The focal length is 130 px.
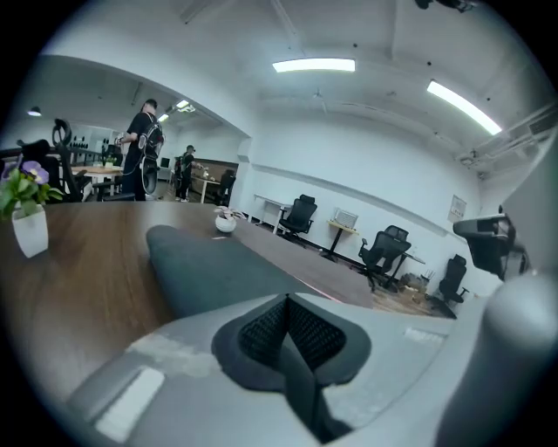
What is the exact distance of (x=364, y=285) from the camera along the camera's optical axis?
31.9cm

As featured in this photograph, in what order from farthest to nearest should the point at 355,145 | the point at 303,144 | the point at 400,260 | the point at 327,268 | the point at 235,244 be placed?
1. the point at 303,144
2. the point at 355,145
3. the point at 400,260
4. the point at 327,268
5. the point at 235,244

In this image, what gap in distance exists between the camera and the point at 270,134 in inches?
111.96

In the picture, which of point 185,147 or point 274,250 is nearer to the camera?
point 274,250

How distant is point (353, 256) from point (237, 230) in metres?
2.722

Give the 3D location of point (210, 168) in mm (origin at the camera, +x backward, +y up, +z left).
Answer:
(-3814, 1972, 2373)

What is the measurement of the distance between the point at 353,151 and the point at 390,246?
1.901 m

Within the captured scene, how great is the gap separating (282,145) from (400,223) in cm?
303.8

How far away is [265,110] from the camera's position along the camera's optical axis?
9.083ft

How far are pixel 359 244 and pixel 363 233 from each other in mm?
226

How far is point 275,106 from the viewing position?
2643mm

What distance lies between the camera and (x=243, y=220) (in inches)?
22.19

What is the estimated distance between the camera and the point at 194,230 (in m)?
0.330

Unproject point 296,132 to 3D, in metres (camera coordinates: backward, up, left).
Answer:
(-2.596, 2.167, -0.306)

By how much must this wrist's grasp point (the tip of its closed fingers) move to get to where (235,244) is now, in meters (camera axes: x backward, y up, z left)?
(-0.199, 0.012, 0.122)

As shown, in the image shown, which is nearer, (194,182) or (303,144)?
(303,144)

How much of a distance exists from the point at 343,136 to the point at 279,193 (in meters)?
1.876

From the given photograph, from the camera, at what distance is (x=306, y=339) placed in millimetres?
78

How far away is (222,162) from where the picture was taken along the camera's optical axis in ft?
11.760

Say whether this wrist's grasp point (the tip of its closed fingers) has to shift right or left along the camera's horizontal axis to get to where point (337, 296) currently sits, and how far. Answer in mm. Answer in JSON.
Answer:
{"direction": "right", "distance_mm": 107}

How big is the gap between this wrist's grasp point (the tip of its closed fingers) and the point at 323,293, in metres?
0.170

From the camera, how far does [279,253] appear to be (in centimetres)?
36.9

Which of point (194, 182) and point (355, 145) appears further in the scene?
point (194, 182)

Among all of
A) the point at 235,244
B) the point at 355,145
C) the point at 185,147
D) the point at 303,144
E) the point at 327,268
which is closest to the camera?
the point at 235,244

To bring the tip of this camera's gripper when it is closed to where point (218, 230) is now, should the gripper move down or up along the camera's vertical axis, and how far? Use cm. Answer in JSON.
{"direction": "up", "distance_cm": 4.4}

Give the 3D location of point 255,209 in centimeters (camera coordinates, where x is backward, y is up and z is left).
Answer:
(-340.5, 46.8, 72.4)

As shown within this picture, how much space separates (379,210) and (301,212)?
157.8cm
